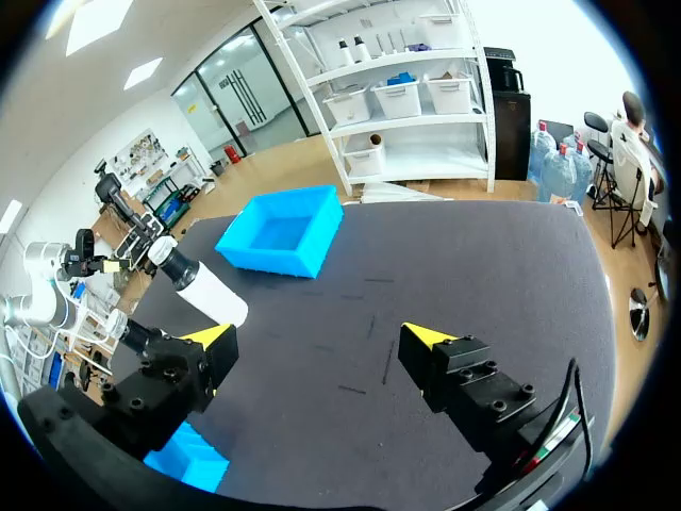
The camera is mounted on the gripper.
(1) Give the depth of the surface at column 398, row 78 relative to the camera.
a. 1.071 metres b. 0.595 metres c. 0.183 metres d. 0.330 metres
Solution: a. 1.071 metres
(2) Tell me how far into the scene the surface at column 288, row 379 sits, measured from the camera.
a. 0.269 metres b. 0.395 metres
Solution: a. 0.269 metres
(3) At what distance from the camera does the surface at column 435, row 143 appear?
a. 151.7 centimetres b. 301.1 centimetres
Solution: a. 151.7 centimetres
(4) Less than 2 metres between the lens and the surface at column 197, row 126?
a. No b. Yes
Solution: a. No
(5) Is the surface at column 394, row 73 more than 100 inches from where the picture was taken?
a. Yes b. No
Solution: b. No
